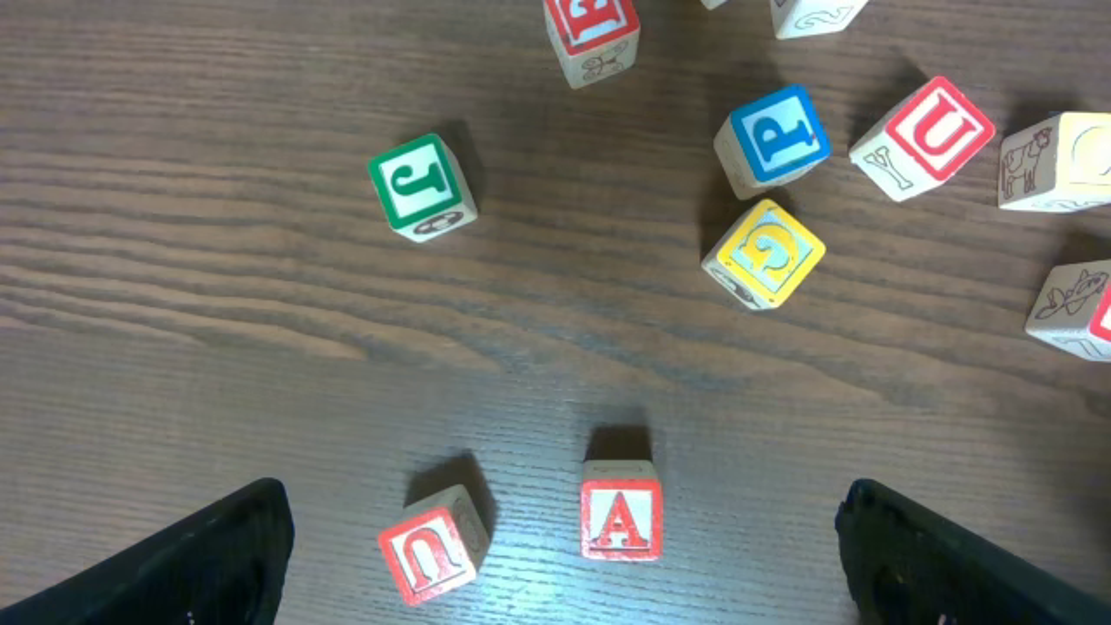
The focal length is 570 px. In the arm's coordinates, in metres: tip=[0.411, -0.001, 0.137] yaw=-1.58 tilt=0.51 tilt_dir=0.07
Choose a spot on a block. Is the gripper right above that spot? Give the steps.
Block: at (434, 546)
Going straight down, the gripper lands at: (570, 410)
Error right in the picture ≈ -0.050 m
Error up in the picture ≈ -0.047 m
Picture right, in the arm's axes = (cos(yaw), sin(yaw)) = (cos(-1.58), sin(-1.58)) = (-0.009, -1.000)
Picture up, in the arm's axes = (-sin(yaw), cos(yaw)) = (1.000, -0.009)
Move = error right × picture right + error up × picture up = -0.050 × (-0.009, -1.000) + (-0.047) × (1.000, -0.009) = (-0.047, 0.050) m
New position = tip + move = (0.411, -0.001) + (-0.047, 0.050) = (0.364, 0.049) m
Length of the move = √((-0.047)² + 0.050²) = 0.069 m
Lined up (within 0.02 m)? 0.069 ≥ 0.02, so no
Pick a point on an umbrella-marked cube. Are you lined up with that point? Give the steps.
Umbrella-marked cube: at (773, 141)
Going straight down, the gripper lands at: (570, 410)
Error right in the picture ≈ 0.074 m
Error up in the picture ≈ 0.105 m
Picture right, in the arm's axes = (cos(yaw), sin(yaw)) = (cos(-1.58), sin(-1.58)) = (-0.009, -1.000)
Picture up, in the arm's axes = (-sin(yaw), cos(yaw)) = (1.000, -0.009)
Move = error right × picture right + error up × picture up = 0.074 × (-0.009, -1.000) + 0.105 × (1.000, -0.009) = (0.104, -0.075) m
New position = tip + move = (0.411, -0.001) + (0.104, -0.075) = (0.515, -0.076) m
Length of the move = √(0.104² + (-0.075)²) = 0.128 m
Lined up (within 0.02 m)? 0.128 ≥ 0.02, so no
